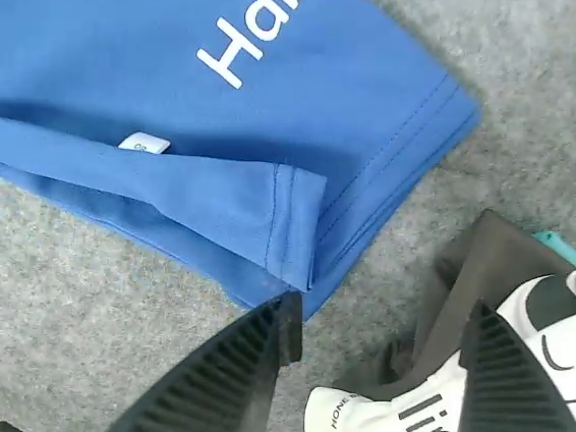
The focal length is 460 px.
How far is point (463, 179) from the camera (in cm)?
20.7
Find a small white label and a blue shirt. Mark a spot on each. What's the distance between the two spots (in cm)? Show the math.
Small white label: at (140, 142), depth: about 18.5 cm
Blue shirt: at (303, 114), depth: about 18.7 cm
Gap in the image plane: about 6.6 cm
Depth gap = 18.7 - 18.5 = 0.2 cm
Total distance = sqrt(gap in the image plane^2 + depth gap^2) = sqrt(6.6^2 + 0.2^2) = 6.6 cm
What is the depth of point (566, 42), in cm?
18.8
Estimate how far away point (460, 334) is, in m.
0.194
